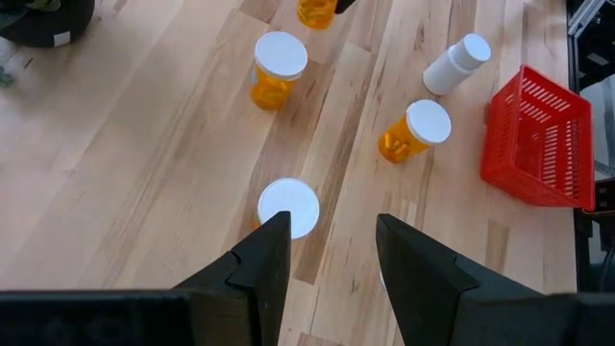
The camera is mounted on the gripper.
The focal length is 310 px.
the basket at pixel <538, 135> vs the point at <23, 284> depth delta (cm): 20.2
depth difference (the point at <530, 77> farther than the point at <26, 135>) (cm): 13.5
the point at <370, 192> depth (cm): 32.5
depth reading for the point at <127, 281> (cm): 23.9
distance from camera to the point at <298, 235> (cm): 22.1
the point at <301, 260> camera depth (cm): 28.3
